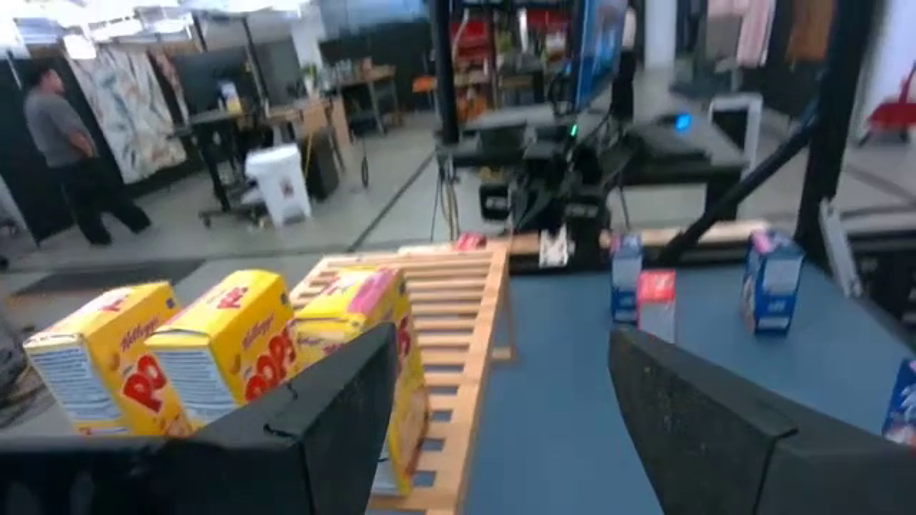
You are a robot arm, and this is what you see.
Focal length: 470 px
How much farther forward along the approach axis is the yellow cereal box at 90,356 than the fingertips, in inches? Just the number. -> 5.0
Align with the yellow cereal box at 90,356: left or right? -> left
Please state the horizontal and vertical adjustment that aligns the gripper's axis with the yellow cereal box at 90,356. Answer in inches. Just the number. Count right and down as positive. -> (-8.7, 3.3)
